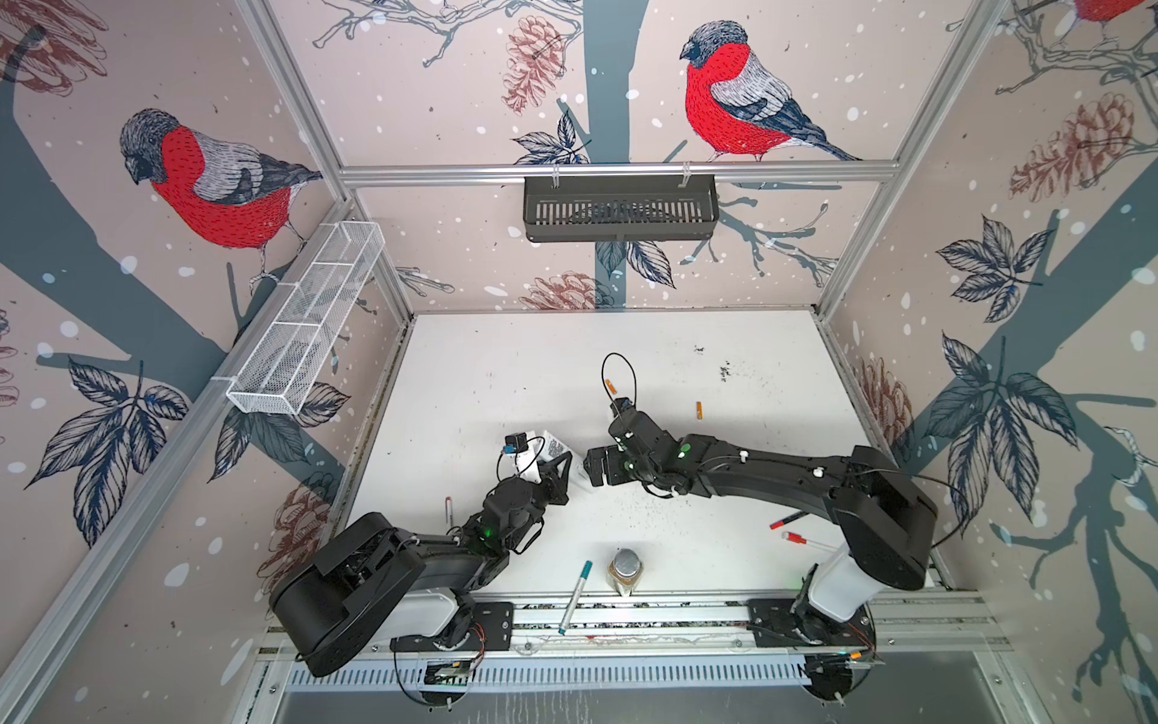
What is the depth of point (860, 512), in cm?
43.7
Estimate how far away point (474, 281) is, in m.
1.231
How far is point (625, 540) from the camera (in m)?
0.850
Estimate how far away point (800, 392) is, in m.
1.062
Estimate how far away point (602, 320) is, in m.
1.279
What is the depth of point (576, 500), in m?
0.899
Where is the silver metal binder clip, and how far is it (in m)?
(626, 566), 0.707 m
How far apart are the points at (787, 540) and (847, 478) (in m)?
0.433
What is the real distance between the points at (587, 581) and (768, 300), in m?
0.905
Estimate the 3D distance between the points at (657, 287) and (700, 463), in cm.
72.6
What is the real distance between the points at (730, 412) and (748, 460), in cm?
48.7
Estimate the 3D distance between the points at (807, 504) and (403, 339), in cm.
111.4
